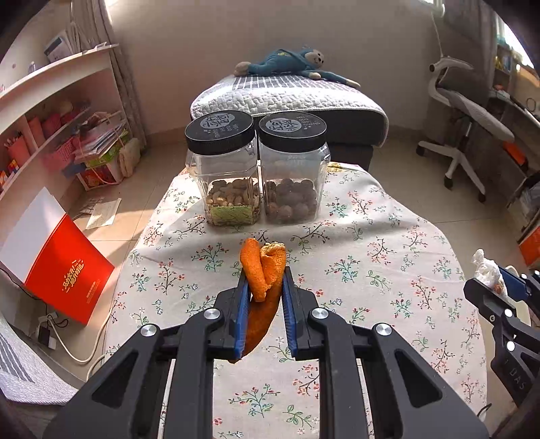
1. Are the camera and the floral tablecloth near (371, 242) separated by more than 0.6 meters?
No
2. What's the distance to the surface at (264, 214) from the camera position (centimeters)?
Around 36.0 centimeters
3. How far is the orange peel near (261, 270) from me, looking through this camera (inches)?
Around 4.1 inches
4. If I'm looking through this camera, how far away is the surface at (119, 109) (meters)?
Around 0.823 meters
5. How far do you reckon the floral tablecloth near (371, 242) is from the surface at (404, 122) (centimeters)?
Around 127.8 centimeters
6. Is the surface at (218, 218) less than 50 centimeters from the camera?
Yes
